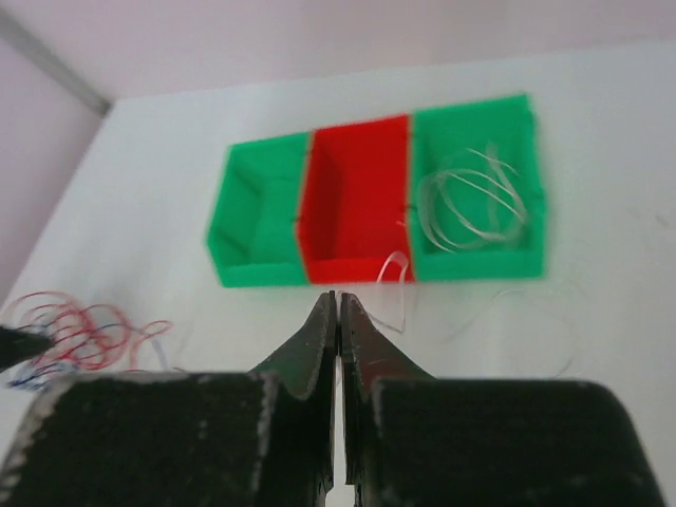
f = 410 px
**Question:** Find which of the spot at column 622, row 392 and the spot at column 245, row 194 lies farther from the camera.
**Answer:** the spot at column 245, row 194

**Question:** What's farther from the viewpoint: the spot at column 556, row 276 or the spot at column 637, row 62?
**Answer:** the spot at column 637, row 62

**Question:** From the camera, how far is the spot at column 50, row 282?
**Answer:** approximately 69.2 cm

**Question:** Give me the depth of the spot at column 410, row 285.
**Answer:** approximately 45.7 cm

